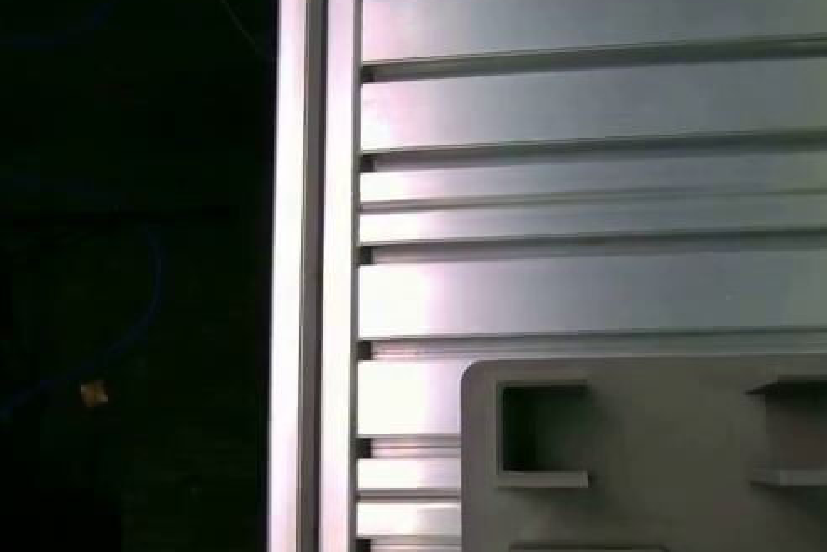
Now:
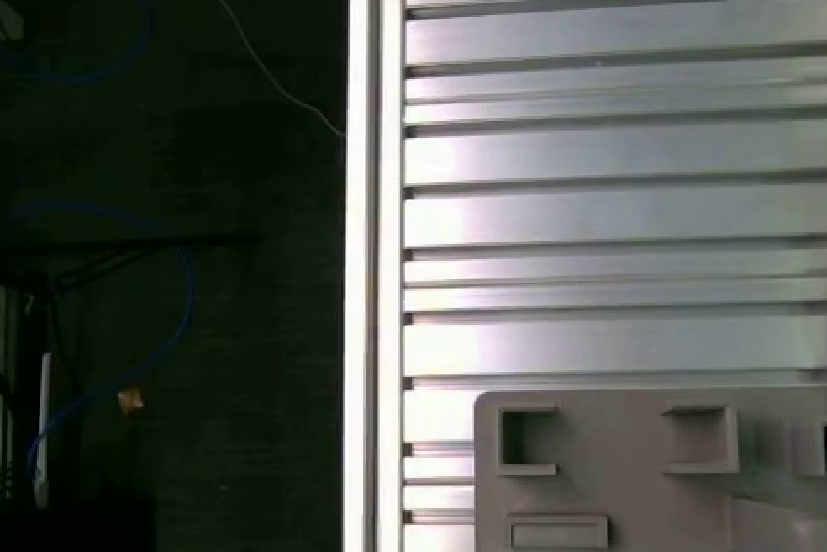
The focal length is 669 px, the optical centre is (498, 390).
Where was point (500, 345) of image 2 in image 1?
[500, 294]
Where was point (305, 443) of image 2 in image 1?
hidden
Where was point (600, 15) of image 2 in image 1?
out of view
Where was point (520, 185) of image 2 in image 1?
[530, 60]
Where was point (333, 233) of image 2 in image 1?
hidden
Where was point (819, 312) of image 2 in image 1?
out of view
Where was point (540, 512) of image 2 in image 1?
[562, 544]
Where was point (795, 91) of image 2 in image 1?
out of view
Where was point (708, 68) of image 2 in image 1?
out of view
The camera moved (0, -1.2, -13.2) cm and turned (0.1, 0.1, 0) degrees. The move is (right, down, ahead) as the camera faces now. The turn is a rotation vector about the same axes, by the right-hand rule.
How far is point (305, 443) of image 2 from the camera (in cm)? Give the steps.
Same point in image 1: hidden, so can't triangulate
Estimated depth ≈ 137.8 cm
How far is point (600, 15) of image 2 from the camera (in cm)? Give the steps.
Same point in image 1: out of view, so can't triangulate
Estimated depth ≈ 40.8 cm
